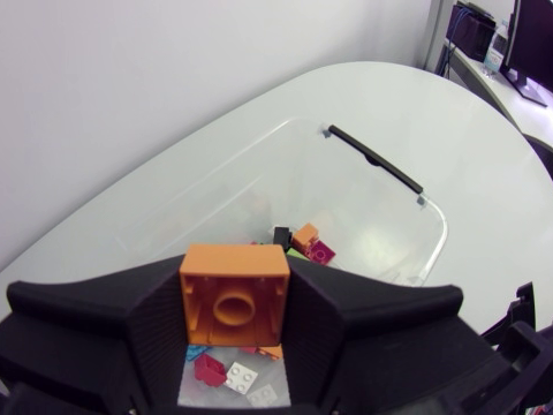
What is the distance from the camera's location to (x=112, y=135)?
37.1 centimetres

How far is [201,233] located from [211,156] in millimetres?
248

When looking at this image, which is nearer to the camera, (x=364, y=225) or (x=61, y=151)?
(x=364, y=225)

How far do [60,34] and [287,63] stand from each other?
0.506 meters

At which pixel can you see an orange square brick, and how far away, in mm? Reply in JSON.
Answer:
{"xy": [235, 302], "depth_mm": 88}

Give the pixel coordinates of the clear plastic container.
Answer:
[430,231]

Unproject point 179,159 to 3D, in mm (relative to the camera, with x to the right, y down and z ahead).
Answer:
(-179, -88, 453)

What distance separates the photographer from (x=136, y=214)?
1.273 ft

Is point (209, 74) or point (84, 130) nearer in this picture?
point (84, 130)

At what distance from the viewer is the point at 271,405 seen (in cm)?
25.4

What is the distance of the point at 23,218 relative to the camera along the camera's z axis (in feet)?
1.010

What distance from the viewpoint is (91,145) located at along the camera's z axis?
1.151ft

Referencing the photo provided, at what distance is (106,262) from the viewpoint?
1.116ft

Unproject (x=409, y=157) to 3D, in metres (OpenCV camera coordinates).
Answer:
(0.268, -0.093, 0.466)

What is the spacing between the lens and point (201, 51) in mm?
393

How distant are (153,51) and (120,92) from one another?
88mm

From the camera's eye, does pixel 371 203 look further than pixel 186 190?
Yes

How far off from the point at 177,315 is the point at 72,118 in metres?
0.397

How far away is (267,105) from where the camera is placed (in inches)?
21.16
